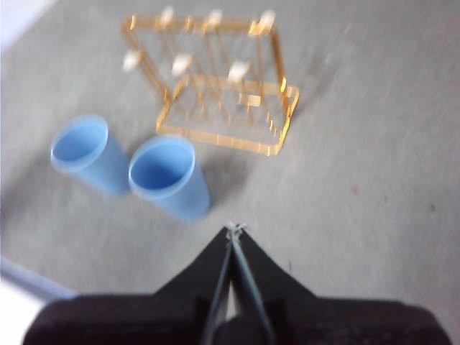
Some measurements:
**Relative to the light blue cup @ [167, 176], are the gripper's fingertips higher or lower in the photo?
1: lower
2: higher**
1

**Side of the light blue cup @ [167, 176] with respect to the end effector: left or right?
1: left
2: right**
1

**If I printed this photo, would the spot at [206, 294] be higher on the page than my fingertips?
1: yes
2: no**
2

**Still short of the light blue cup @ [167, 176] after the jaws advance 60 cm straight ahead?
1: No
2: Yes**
1

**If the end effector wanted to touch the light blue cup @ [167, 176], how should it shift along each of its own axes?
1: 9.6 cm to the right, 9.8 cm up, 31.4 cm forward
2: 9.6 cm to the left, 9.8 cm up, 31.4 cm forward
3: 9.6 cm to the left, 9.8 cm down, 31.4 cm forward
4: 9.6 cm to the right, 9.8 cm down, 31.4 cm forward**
3

